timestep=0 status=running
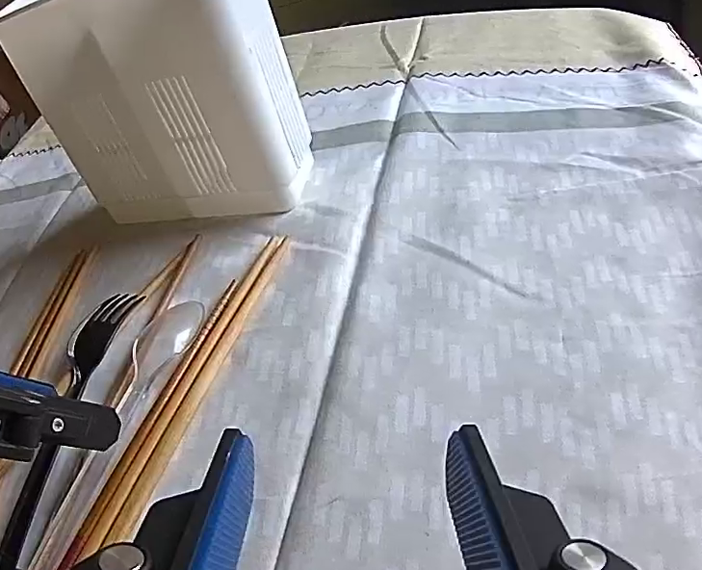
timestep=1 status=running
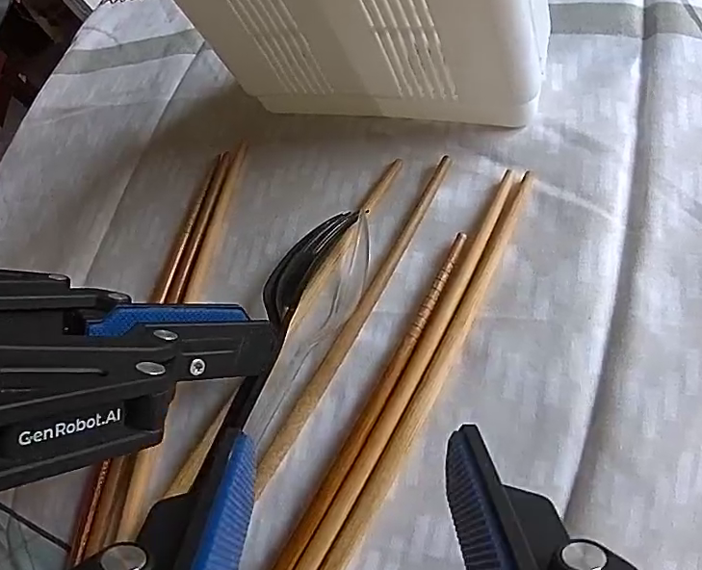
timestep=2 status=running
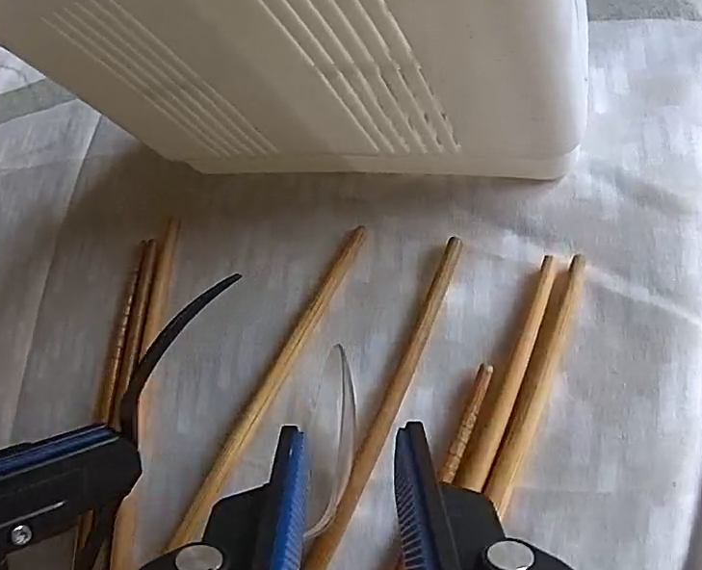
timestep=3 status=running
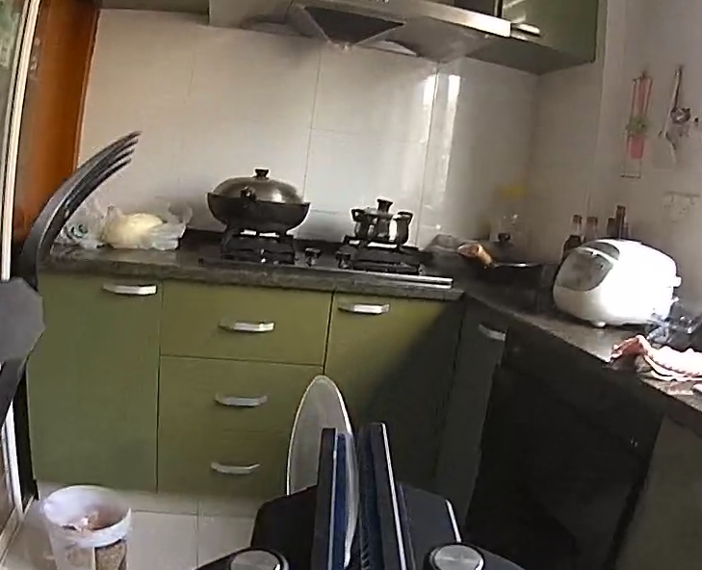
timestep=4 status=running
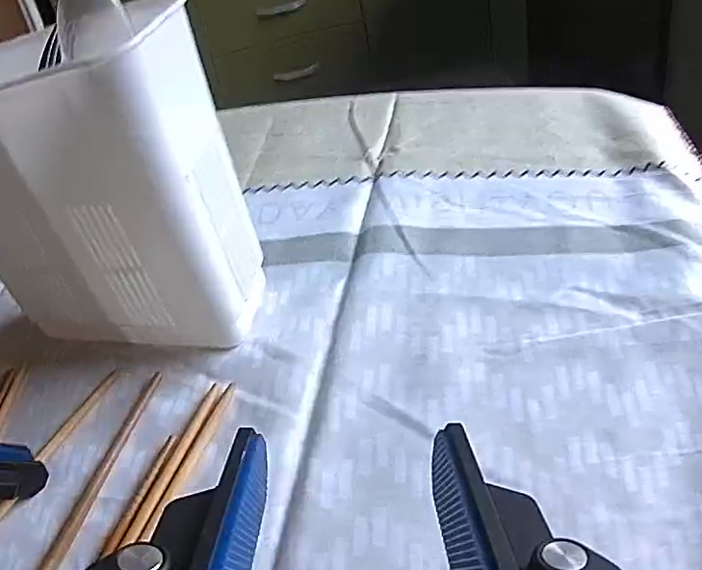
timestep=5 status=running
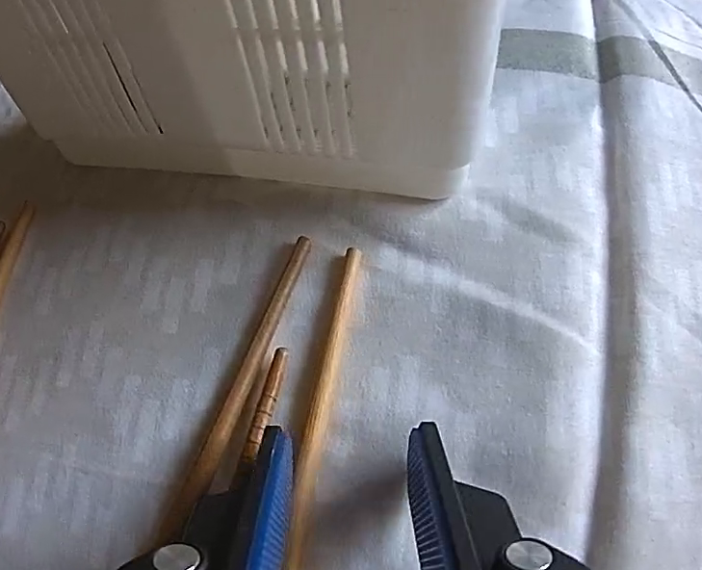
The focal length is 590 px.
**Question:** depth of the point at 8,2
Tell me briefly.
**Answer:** Depth: 4.4 inches.

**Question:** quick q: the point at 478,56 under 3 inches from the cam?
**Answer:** No.

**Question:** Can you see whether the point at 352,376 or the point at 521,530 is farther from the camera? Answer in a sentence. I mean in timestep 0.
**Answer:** I'd go with the point at 352,376.

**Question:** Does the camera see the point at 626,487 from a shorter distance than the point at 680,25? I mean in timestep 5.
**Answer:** Yes.

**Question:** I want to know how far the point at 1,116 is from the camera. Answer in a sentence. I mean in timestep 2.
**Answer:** I'd say 11.4 inches.

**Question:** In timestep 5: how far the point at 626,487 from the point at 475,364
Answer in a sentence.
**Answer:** It's about 1.9 inches.

